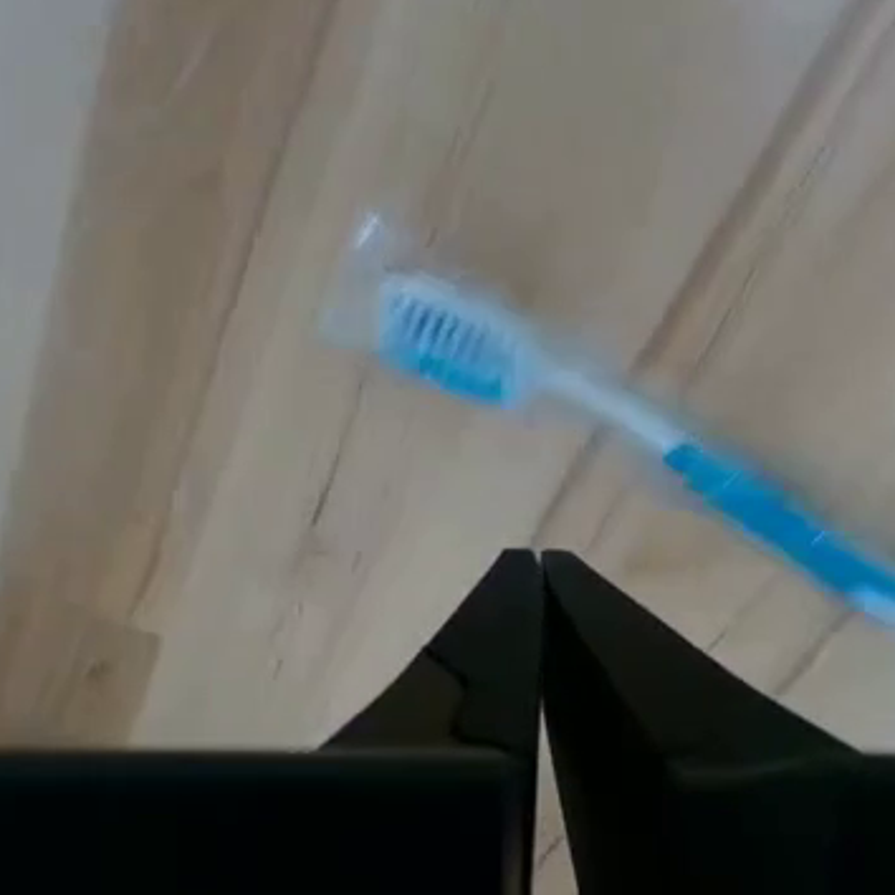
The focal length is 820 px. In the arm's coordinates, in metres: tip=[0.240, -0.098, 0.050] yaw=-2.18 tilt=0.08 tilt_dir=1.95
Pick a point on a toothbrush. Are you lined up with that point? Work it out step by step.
Toothbrush: pixel (451, 340)
Where the gripper would land: (527, 405)
Offset right in the picture ~ -0.014 m
Offset up in the picture ~ 0.017 m
Picture right, in the arm's axes = (cos(yaw), sin(yaw)) = (cos(-2.18), sin(-2.18)) = (-0.572, -0.820)
Picture up, in the arm's axes = (-sin(yaw), cos(yaw)) = (0.820, -0.572)
Move = offset right * picture right + offset up * picture up = -0.014 * (-0.572, -0.820) + 0.017 * (0.820, -0.572) = (0.022, 0.002) m
New position = tip + move = (0.240, -0.098) + (0.022, 0.002) = (0.262, -0.096) m
Length of the move = sqrt(0.022**2 + 0.002**2) = 0.022 m
Lined up (within 0.02 m)? 0.022 >= 0.02, so no
